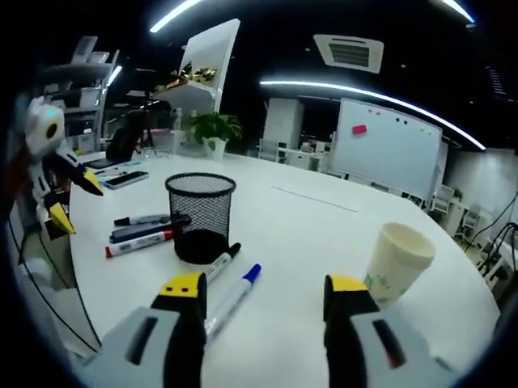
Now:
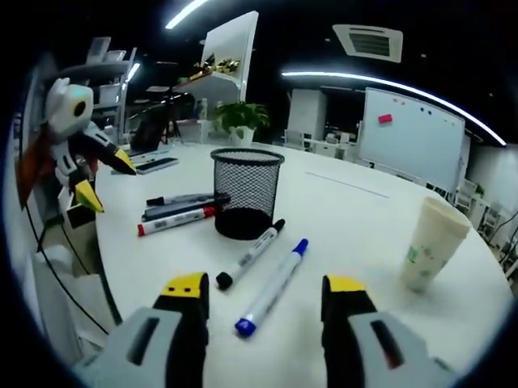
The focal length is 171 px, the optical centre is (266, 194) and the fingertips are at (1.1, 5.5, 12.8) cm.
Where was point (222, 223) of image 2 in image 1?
[181, 246]
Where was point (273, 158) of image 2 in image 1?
[226, 185]
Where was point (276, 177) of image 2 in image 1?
[228, 204]
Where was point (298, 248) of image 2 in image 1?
[249, 275]
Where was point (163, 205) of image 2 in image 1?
[129, 226]
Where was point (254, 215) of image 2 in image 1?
[212, 237]
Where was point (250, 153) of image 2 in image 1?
[205, 179]
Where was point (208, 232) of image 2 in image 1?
[168, 255]
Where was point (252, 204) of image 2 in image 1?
[208, 227]
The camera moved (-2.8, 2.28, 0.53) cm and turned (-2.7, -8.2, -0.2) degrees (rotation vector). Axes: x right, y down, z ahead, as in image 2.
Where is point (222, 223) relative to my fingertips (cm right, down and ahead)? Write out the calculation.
In image 1: (181, 246)
Lens distortion: too large to triangulate
Estimated depth: about 19.6 cm
Right of the camera: about -5.2 cm
Down from the camera: about 3.5 cm
Offset = (right, down, depth) - fingertips = (-5.2, 3.5, 19.6) - (1.1, 5.5, 12.8) = (-6.3, -2.0, 6.8) cm
Would closing now pinch that exact spot? no
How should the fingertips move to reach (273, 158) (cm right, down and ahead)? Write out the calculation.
In image 1: (226, 185)
Lens distortion: small
With the camera's turn undone = (226, 185) rotated by (2.7, 8.2, 0.2) degrees = (251, 177)
Shift in x = 251 - 273 = -22 px
Pixels from centre = 251 - 266 = -15 px
Depth = (focal length * move right - pixels from centre * move ahead) / shift = (171 * (-2.8) - (-15) * 0.53) / (-22) = (-478.8 - (-7.95)) / (-22) = -470.85 / (-22) = 21.4 cm
Right of the camera = (x - centre x) * depth / focal length = (273 - 266) * 21.4 / 171 = 0.9 cm
Down from the camera = (y - centre y) * depth / focal length = (158 - 194) * 21.4 / 171 = -4.5 cm
Offset = (right, down, depth) - fingertips = (0.9, -4.5, 21.4) - (1.1, 5.5, 12.8) = (-0.2, -10.0, 8.6) cm
Would closing now pinch that exact spot? no
